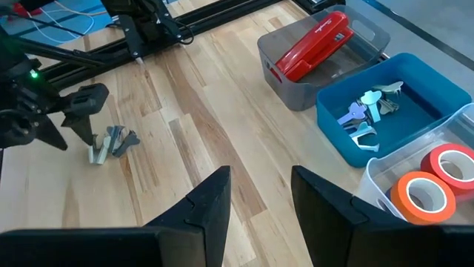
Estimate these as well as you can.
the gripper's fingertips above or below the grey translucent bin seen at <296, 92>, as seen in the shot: below
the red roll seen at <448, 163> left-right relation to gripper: right
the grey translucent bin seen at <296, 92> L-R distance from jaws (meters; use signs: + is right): +0.078
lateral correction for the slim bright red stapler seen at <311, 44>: right
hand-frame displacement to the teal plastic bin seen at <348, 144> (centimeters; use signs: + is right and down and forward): (+14.0, +7.9, +21.5)
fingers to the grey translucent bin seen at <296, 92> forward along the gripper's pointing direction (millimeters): 292
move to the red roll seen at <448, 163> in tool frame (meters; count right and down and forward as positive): (+0.263, +0.092, +0.184)
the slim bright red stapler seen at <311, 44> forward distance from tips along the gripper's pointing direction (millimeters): 350
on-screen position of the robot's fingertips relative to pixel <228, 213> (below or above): above
